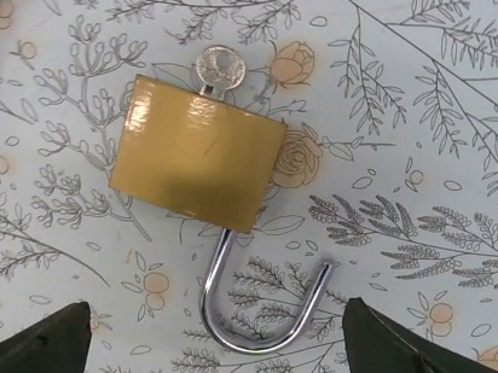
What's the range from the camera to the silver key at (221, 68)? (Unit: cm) 19.8cm
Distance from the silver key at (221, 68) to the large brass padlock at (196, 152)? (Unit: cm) 3.7cm
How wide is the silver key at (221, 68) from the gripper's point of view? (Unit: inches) 0.8in
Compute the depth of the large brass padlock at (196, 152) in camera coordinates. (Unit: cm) 19.8cm
